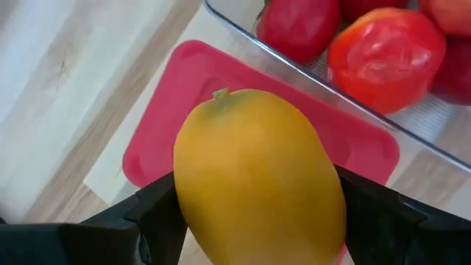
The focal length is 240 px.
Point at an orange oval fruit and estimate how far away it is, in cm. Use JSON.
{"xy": [257, 173], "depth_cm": 6.8}
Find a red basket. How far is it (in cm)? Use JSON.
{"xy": [170, 118], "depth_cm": 22.8}
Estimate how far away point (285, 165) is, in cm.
7.0
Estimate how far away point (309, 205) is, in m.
0.07
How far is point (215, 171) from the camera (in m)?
0.07
